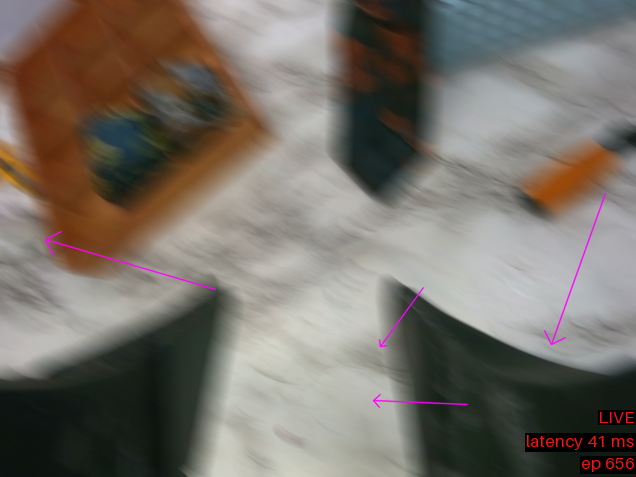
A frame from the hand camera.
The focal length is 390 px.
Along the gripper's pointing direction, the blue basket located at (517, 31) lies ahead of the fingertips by 25.2cm.
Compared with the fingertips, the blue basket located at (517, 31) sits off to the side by 16.7cm right.
